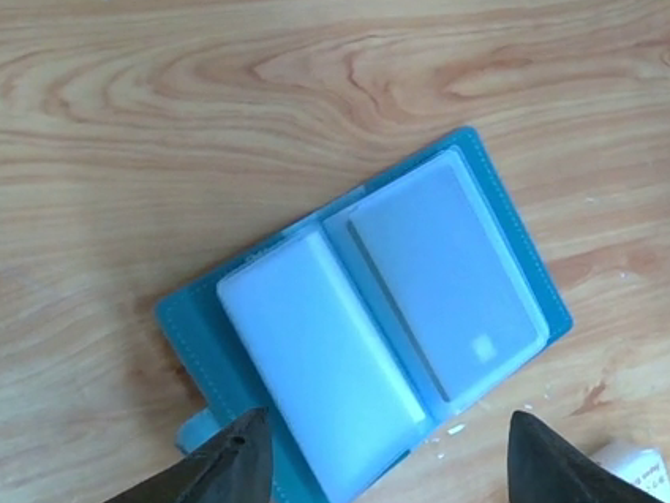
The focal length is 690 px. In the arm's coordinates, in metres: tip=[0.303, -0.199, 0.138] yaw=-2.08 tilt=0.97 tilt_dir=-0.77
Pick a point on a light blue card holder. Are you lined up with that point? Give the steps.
Light blue card holder: pixel (365, 321)
Where the gripper would land if lowered vertically: (269, 396)
Offset right in the image ≈ 0.035 m
Offset up in the image ≈ 0.030 m
Image right, in the arm's axes = (cos(yaw), sin(yaw)) = (cos(-2.08), sin(-2.08)) = (-0.487, -0.873)
Image up, in the arm's axes = (-sin(yaw), cos(yaw)) = (0.873, -0.487)
Move = offset right × image right + offset up × image up = 0.035 × (-0.487, -0.873) + 0.030 × (0.873, -0.487) = (0.009, -0.045) m
Goal = tip + move = (0.303, -0.199) + (0.009, -0.045) = (0.312, -0.244) m
Distance to move = √(0.009² + (-0.045)²) = 0.046 m
Lined up (within 0.02 m)? 0.046 ≥ 0.02, so no
